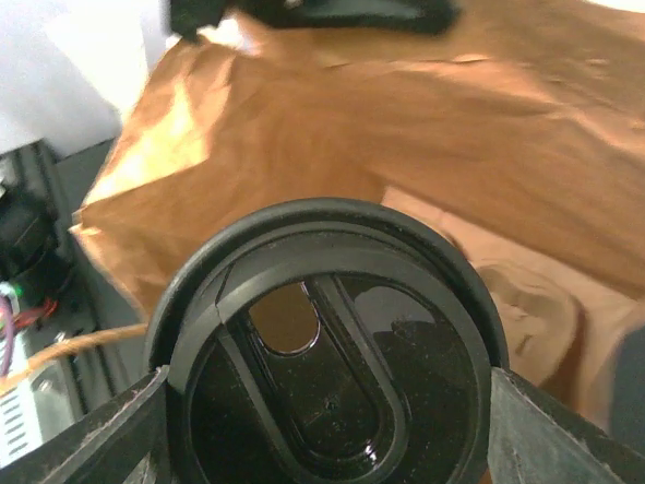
Would the point at [111, 385] be farther from the viewpoint than the point at [441, 317]? (Y/N)
Y
Which of the point at [478, 296] or the point at [406, 50] is the shorter distance from the camera?
the point at [478, 296]
Can you tell how far the point at [14, 111] is from the camera?
65.1 cm
Estimate the distance between the camera and the point at [28, 95].
64.7 cm
Distance from the point at [552, 426] to the point at [406, 50]?
17.1 cm
how far between the point at [478, 296] and the point at [28, 95]
77.0 cm
The point at [552, 426] is how far from the camera?
7.0 cm
If you measured straight from the point at [111, 385] to the point at [14, 111] with a ruler, what would you get?
48.5 cm
